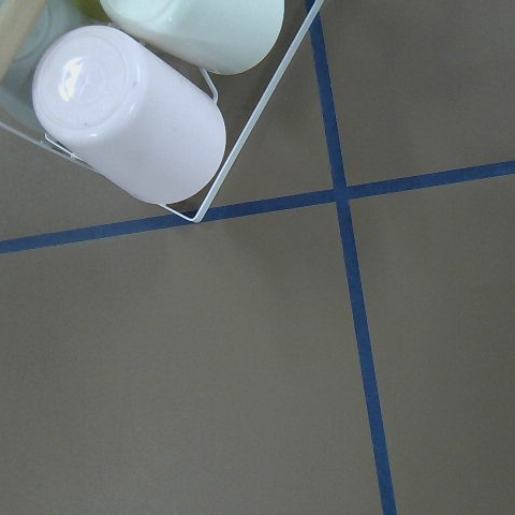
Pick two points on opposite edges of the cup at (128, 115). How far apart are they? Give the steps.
True size ≈ 6.1 cm
Edges: (91, 165), (167, 65)
Size in pixels = √((167 - 91)² + (165 - 65)²) = 126 px
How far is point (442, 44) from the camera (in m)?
0.376
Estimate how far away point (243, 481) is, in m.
0.371
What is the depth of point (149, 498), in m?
0.374
